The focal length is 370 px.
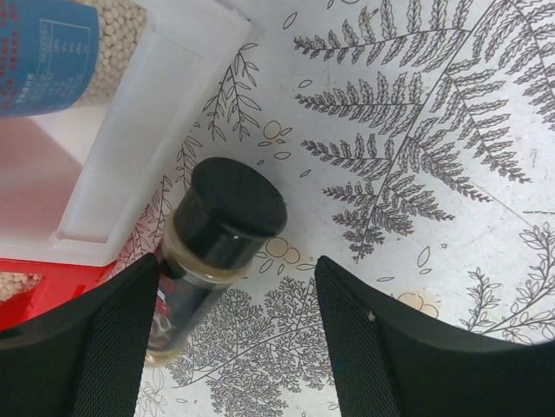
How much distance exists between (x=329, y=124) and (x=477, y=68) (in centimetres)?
5.0

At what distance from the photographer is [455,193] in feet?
0.46

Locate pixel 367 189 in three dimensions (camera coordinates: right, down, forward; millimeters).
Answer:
(34, -7, 149)

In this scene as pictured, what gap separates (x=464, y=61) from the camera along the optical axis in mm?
125

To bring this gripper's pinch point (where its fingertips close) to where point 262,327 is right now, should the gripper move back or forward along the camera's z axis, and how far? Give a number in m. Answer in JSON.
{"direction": "forward", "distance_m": 0.041}

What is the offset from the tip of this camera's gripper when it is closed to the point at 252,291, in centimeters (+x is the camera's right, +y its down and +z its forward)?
(0.3, 2.1, 3.5)

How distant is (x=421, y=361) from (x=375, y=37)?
0.11m

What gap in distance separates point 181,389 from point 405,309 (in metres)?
0.18

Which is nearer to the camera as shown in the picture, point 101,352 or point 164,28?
point 101,352

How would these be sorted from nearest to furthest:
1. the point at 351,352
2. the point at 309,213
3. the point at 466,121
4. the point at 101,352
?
the point at 101,352 → the point at 351,352 → the point at 466,121 → the point at 309,213

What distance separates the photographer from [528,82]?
0.12 metres

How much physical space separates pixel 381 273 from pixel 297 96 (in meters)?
0.08

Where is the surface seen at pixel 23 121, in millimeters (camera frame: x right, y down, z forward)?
(-133, -46, 184)

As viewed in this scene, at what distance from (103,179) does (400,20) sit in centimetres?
11.7

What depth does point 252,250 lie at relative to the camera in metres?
0.14

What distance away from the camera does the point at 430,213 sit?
5.69 inches

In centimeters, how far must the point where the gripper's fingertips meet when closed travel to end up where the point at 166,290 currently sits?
3.2

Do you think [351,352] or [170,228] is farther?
[170,228]

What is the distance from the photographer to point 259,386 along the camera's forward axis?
20.4 centimetres

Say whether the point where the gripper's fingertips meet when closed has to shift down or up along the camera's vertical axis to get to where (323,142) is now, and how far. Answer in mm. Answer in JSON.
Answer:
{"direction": "up", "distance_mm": 46}

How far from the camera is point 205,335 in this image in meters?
0.20

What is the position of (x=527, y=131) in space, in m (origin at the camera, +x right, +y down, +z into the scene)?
(0.080, -0.025, 0.126)

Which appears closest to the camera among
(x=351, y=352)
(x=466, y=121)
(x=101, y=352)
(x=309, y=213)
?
(x=101, y=352)

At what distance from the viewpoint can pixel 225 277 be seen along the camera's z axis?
14.3cm

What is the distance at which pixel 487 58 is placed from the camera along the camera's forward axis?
12.3 cm

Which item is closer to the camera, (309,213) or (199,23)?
(199,23)

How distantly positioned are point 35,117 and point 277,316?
6.46 inches
